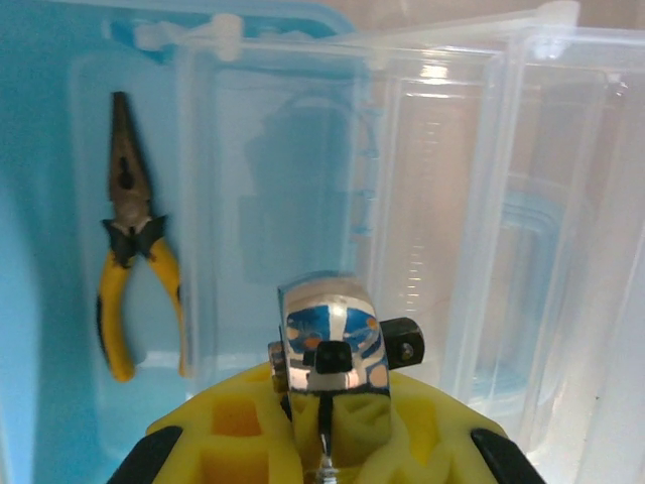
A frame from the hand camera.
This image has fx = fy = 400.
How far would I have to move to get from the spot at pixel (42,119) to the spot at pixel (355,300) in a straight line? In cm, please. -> Estimated: 18.9 centimeters.
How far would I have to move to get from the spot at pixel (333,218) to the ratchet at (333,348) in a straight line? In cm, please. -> Estimated: 16.2 centimeters.
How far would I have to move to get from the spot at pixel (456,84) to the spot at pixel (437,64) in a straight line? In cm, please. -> Estimated: 1.5 centimeters.
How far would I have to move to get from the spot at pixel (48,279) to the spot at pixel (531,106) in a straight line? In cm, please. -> Estimated: 27.1 centimeters.
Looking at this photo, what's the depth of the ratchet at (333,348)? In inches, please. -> Looks like 2.7 inches.
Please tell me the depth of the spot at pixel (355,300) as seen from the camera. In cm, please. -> 7.1 centimeters.
